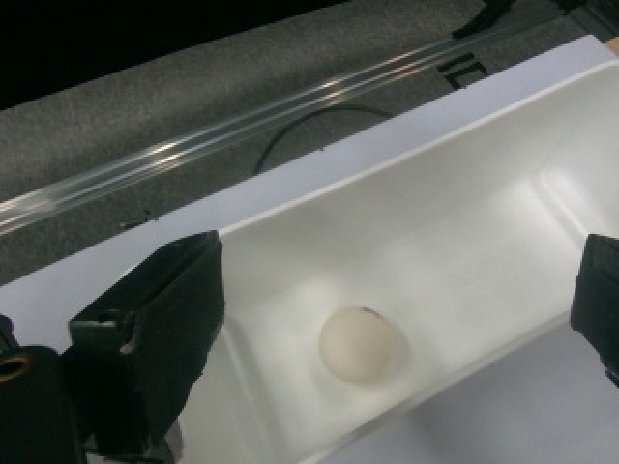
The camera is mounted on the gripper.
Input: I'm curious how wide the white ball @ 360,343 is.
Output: Around 4.5 cm
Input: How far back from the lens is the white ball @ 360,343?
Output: Around 24.8 cm
